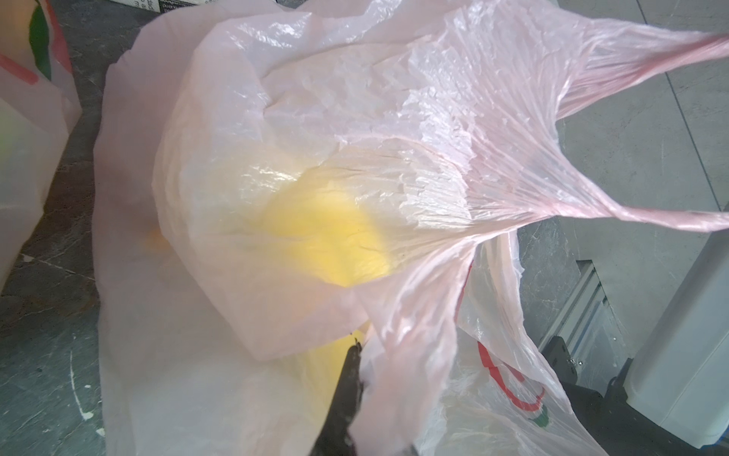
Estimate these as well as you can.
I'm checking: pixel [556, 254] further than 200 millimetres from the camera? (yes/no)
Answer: yes
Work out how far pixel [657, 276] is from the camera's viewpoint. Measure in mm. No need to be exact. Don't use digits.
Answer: four hundred sixty-one millimetres
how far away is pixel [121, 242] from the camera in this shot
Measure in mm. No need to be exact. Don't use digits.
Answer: one hundred seventy-three millimetres
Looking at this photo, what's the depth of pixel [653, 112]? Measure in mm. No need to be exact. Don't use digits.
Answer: four hundred one millimetres
